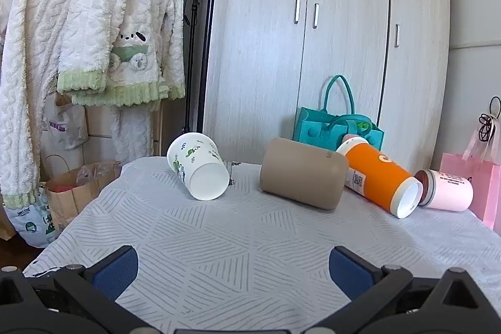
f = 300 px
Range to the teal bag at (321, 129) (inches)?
The depth is 35.7 inches.

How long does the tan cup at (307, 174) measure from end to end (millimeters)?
Probably 108 millimeters.

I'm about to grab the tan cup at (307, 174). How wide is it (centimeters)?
Looks like 7.3 centimeters.

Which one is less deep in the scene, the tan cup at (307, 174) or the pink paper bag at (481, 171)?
The tan cup is closer to the camera.

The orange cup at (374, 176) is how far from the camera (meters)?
I'd say 0.397 meters.

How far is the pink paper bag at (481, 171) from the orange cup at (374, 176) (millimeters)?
About 748 millimeters apart.

